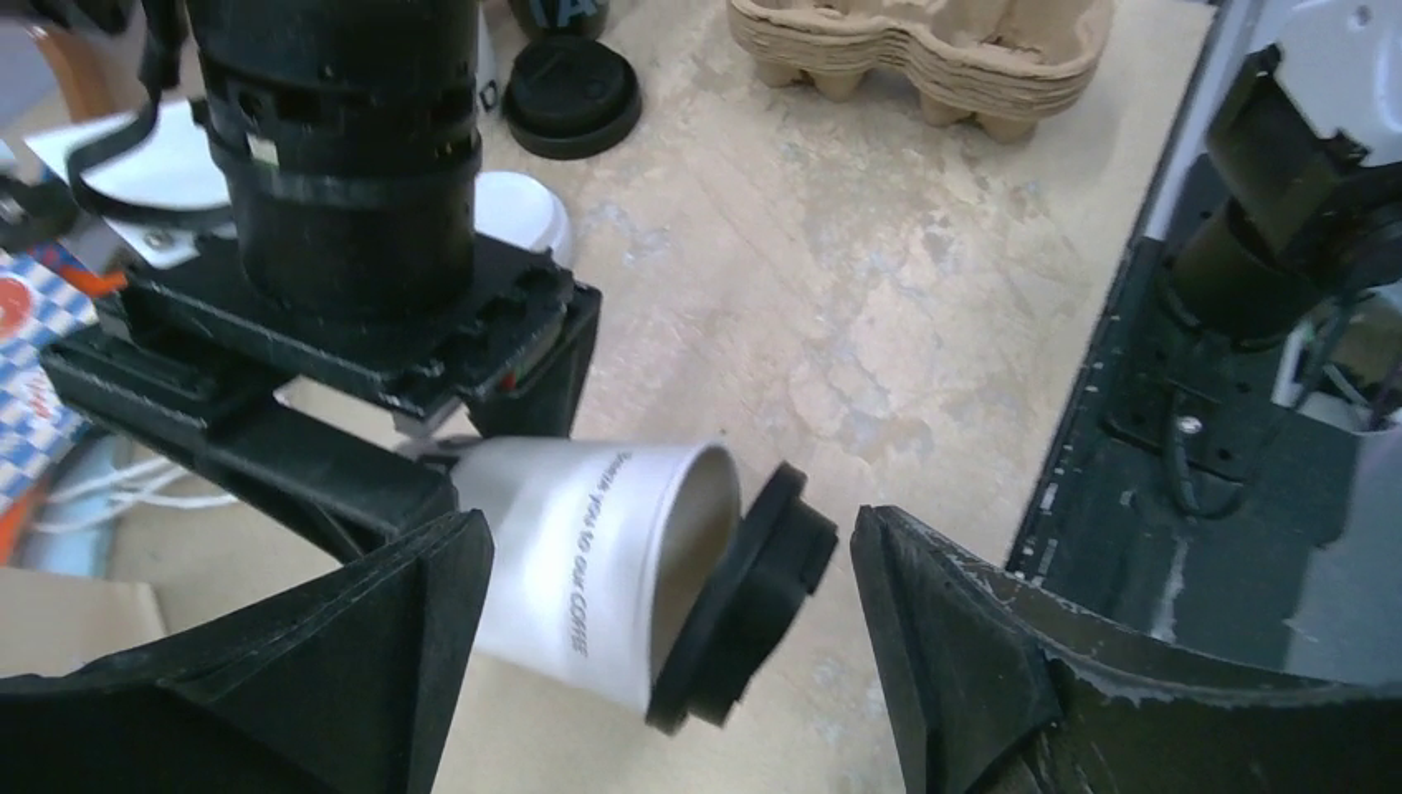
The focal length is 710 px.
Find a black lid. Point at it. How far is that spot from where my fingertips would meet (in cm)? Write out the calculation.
Where the fingertips would meet: pixel (674, 524), depth ≈ 14.8 cm
Black lid: pixel (571, 106), depth ≈ 43.5 cm
Forward = object depth - fingertip depth = 43.5 - 14.8 = 28.7 cm
Right of the fingertips ≈ -7.9 cm
Down from the fingertips ≈ -20.8 cm
Total distance = sqrt(forward^2 + right^2 + down^2) = sqrt(28.7^2 + (-7.9)^2 + (-20.8)^2) = 36.3 cm
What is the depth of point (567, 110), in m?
0.435
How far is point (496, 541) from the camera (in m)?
0.195
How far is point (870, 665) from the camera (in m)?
0.315
